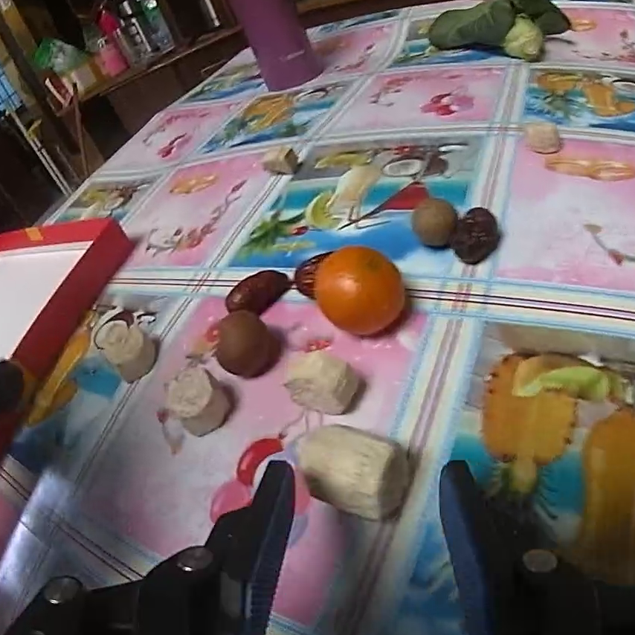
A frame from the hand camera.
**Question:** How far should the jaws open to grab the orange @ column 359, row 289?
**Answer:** My estimate is 4 cm.

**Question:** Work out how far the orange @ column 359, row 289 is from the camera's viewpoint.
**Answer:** The orange @ column 359, row 289 sits about 17 cm away.

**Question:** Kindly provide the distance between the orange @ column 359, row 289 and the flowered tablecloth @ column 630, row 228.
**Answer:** Roughly 13 cm in a straight line.

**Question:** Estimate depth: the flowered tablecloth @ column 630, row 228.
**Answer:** 18 cm or so.

